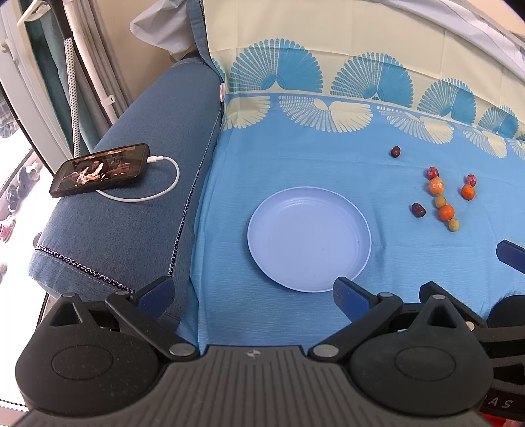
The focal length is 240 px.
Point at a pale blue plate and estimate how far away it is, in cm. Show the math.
Pixel: (308, 236)
Endpoints: (247, 239), (371, 239)
Span in the image = 371 - 247 = 124 px
True span ≈ 19.7 cm
Depth = focal length · true span / span in the image = 240 · 19.7 / 124 = 38.1 cm
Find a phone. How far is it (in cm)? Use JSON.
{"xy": [119, 166], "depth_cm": 28.8}
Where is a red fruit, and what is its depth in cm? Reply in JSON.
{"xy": [432, 172], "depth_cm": 43.5}
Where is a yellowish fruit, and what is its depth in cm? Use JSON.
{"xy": [452, 224], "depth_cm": 35.8}
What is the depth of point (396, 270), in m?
0.339
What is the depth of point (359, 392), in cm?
4.2
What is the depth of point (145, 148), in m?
0.311
